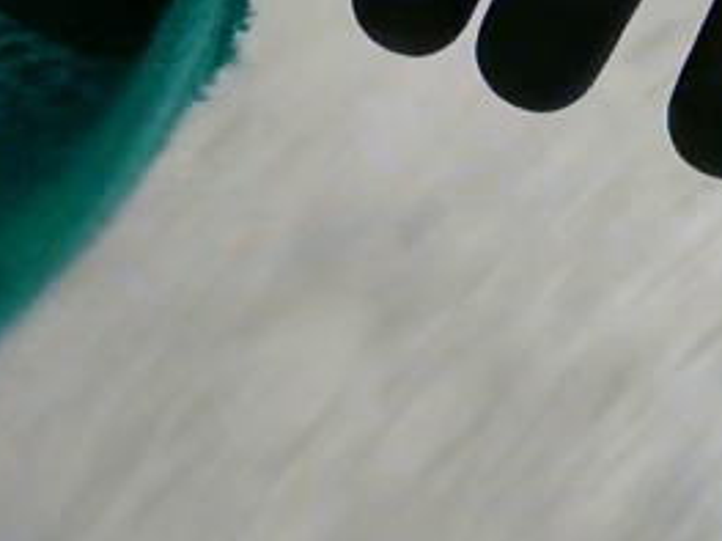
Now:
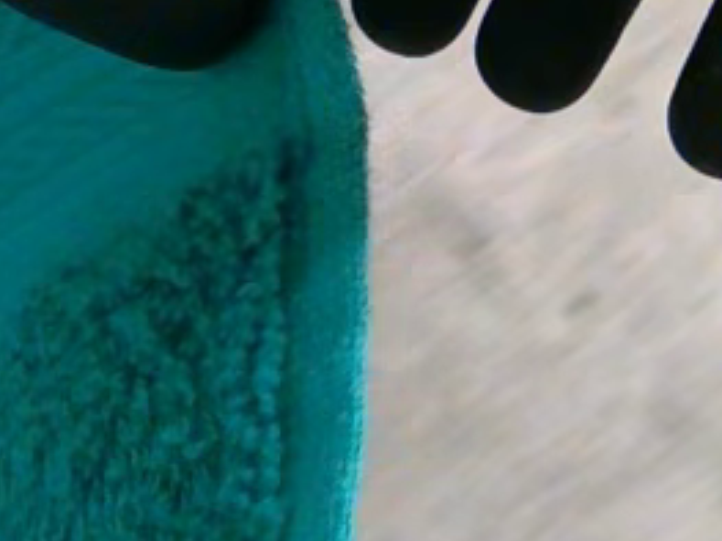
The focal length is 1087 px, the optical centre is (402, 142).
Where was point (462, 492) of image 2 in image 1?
[89, 325]
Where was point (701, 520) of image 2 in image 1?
[351, 347]
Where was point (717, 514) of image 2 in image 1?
[369, 341]
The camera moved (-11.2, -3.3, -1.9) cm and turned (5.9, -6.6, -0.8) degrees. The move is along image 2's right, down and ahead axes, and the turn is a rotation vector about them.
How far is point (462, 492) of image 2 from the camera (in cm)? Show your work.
Same point in image 1: (89, 325)
Lens distortion: small
Without the rotation = (89, 325) rotated by (-5.9, 6.6, 0.8) degrees = (212, 433)
Disparity in x = 212 - 462 = -250 px
Pixels from centre = 212 - 402 = -190 px
Depth = (focal length * move right - pixels from centre * move ahead) / disparity = (1087 * (-11.2) - (-190) * (-1.9)) / (-250) = (-12174.4 - 361) / (-250) = -12535.4 / (-250) = 50.1 cm
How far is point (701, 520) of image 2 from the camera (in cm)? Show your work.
Same point in image 1: (351, 347)
Lens distortion: small
Without the rotation = (351, 347) rotated by (-5.9, 6.6, 0.8) degrees = (473, 466)
Disparity in x = 473 - 701 = -228 px
Pixels from centre = 473 - 402 = 71 px
Depth = (focal length * move right - pixels from centre * move ahead) / disparity = (1087 * (-11.2) - 71 * (-1.9)) / (-228) = (-12174.4 - (-134.9)) / (-228) = -12039.5 / (-228) = 52.8 cm
